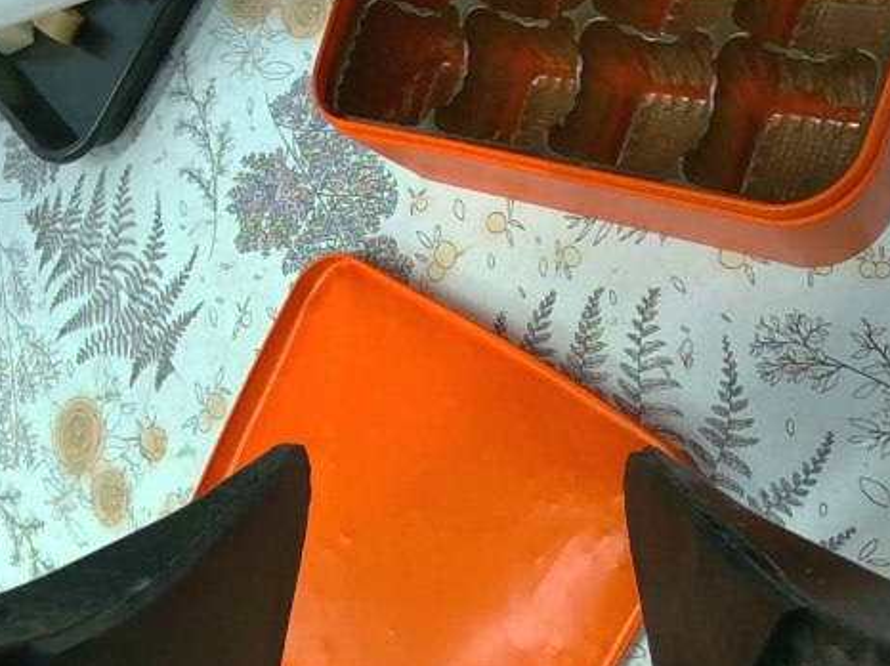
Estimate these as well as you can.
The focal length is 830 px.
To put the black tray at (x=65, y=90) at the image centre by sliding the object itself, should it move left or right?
Right
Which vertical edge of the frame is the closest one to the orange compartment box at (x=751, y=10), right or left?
Right
